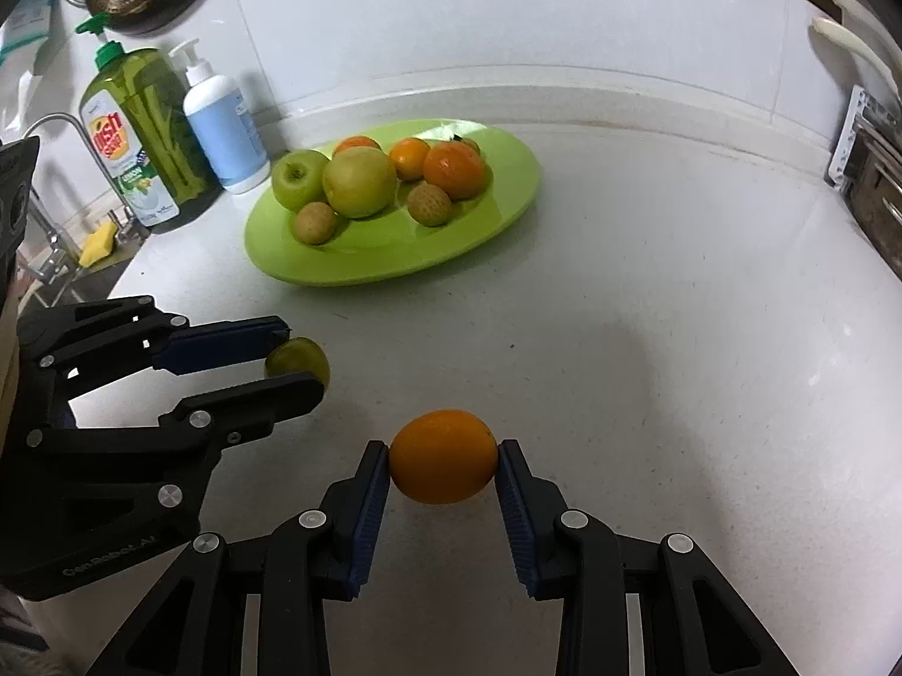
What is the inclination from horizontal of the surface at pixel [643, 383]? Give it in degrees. 0
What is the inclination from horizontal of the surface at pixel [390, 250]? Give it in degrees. 18
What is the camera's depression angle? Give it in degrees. 54
